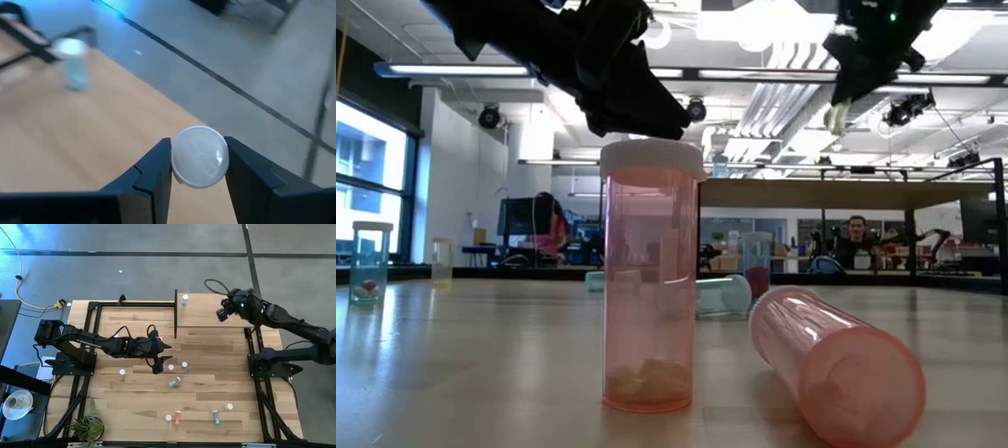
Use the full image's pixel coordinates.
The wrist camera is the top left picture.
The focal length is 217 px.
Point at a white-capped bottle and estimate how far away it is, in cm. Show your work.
Position in the image: (200, 156)
Edge pixels: (200, 125), (200, 188)
Apparent size = 188 - 125 = 63 px
Actual size ~ 2.6 cm
Distance from the camera = focal length * actual size / apparent size = 217 * 2.6 / 63 = 9.0 cm
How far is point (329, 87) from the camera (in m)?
2.30
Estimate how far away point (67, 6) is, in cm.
197.3
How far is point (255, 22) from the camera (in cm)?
270.7
